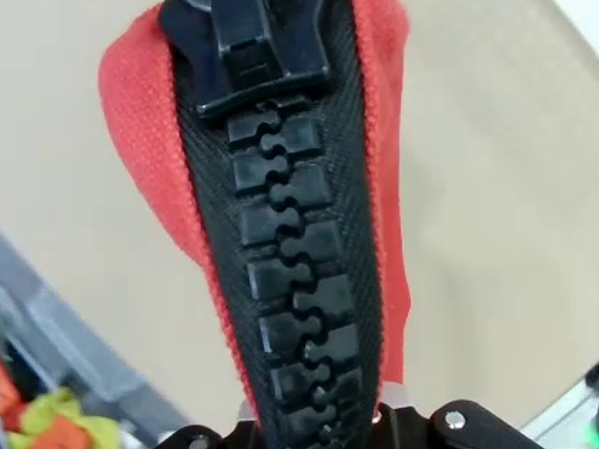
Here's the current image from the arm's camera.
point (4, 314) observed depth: 131.6 centimeters
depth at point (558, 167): 33.2 centimeters
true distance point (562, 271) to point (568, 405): 26.2 centimeters
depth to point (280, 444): 8.2 centimeters
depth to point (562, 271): 35.0 centimeters
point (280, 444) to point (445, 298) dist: 30.3 centimeters
